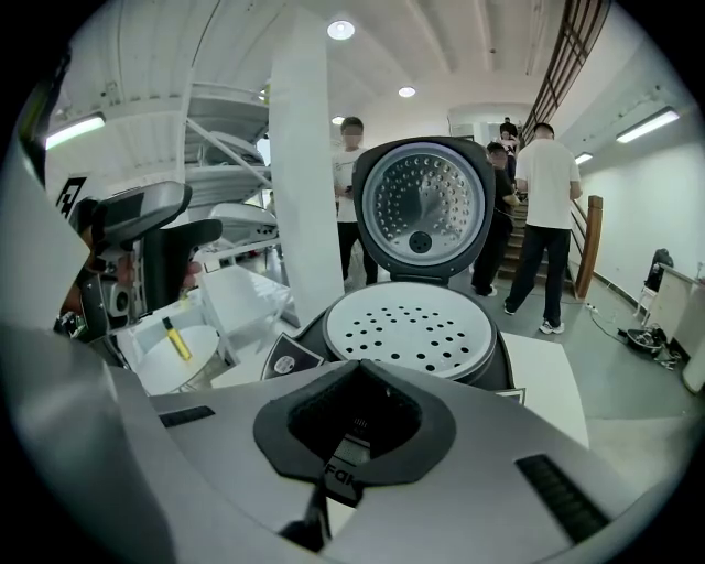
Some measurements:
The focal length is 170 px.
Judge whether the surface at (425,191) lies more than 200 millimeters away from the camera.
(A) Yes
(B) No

(A)

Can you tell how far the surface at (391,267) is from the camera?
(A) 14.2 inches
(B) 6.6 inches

(A)

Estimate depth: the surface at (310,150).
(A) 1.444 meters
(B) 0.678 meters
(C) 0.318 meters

(B)

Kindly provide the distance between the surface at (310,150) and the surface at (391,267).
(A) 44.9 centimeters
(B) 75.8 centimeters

(B)

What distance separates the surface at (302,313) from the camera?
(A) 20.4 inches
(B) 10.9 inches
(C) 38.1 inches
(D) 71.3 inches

(C)

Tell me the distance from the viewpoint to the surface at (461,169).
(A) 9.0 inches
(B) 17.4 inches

(A)

